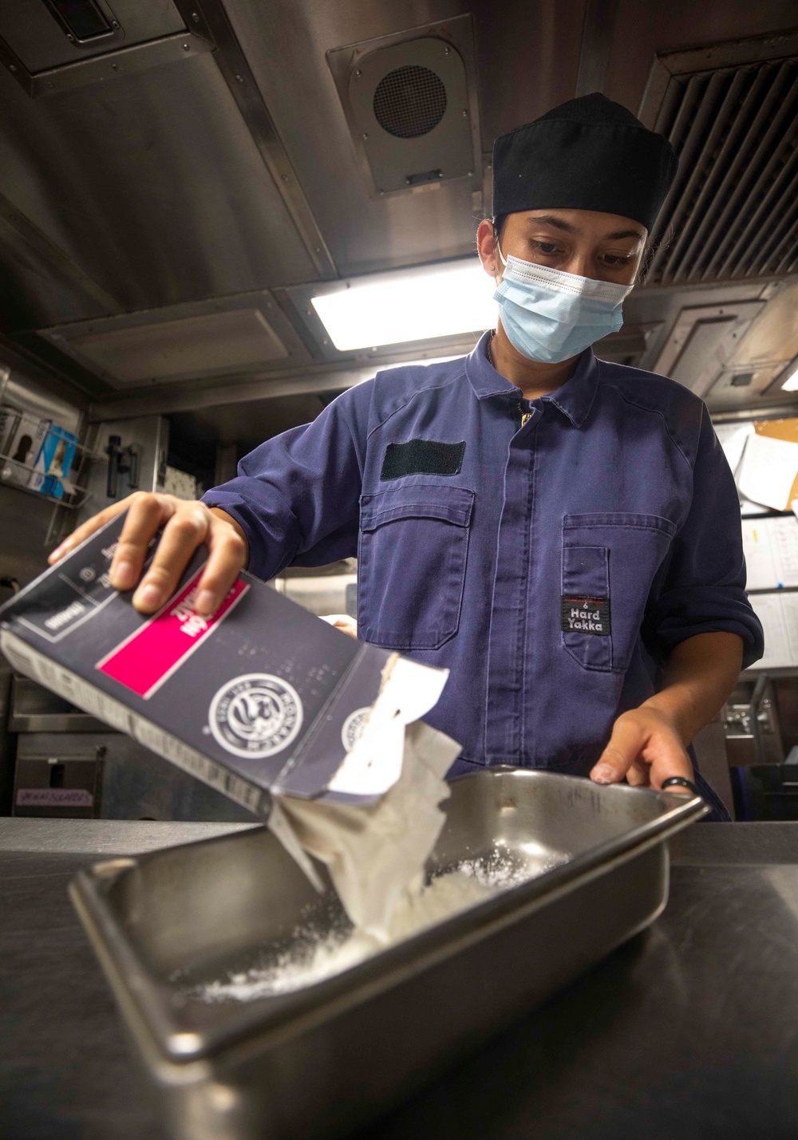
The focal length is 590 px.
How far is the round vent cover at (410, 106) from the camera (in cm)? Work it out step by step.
Opposite edges: (372, 101), (446, 101)
Real span: about 18.8 cm
Span in the image = 446 - 372 = 74 px
Depth = focal length * real span / span in the image = 590 * 18.8 / 74 = 149.9 cm
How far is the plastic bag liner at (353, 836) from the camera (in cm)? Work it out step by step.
Opposite edges: (312, 883), (456, 744)
Real span: about 14.1 cm
Span in the image = sqrt((456 - 312)^2 + (883 - 744)^2) = 200 px
Depth = focal length * real span / span in the image = 590 * 14.1 / 200 = 41.6 cm
